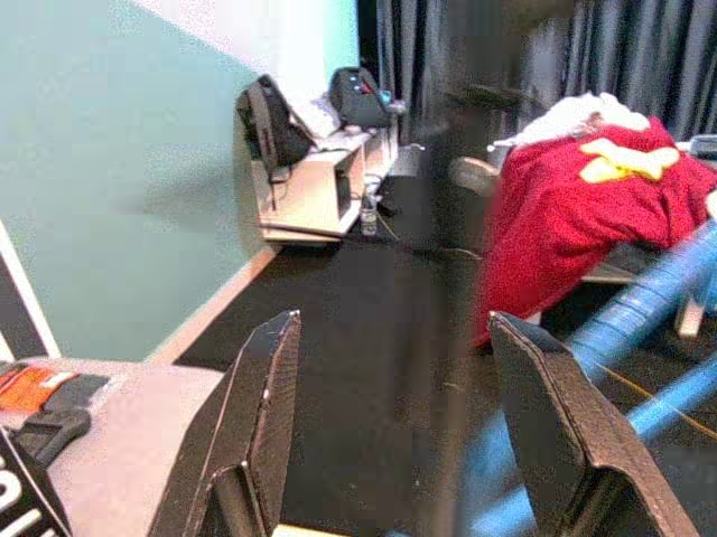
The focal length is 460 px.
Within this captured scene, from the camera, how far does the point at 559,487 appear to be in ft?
0.239

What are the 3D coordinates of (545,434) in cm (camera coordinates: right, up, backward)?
(3.3, -3.1, -7.9)

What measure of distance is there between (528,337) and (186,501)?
70 millimetres

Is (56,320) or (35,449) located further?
(56,320)

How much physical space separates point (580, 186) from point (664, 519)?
1.318 m

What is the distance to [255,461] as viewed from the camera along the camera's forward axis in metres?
0.069

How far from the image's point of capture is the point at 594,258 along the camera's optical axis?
3.745 ft

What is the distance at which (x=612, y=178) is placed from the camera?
123.6 cm

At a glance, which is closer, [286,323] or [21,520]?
[286,323]

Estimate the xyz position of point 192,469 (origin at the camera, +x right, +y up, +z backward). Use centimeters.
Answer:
(-2.5, -3.2, -6.7)

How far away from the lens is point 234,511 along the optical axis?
0.067 m

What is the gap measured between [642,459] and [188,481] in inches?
2.66

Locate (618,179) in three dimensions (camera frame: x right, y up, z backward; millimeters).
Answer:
(710, 214, -1229)

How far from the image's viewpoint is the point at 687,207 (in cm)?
110.1

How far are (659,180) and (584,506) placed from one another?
1.380 metres

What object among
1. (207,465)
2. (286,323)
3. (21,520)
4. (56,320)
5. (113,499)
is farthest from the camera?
(56,320)

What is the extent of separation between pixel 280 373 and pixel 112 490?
69.7cm

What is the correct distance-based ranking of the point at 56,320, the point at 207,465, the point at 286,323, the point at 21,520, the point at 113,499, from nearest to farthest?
the point at 207,465 → the point at 286,323 → the point at 21,520 → the point at 113,499 → the point at 56,320

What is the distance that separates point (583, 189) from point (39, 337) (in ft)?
4.552

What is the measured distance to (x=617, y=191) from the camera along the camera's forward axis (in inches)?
46.90

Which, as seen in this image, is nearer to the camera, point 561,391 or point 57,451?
point 561,391

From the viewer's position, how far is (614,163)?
1.278m

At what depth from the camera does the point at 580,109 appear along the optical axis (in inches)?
60.93
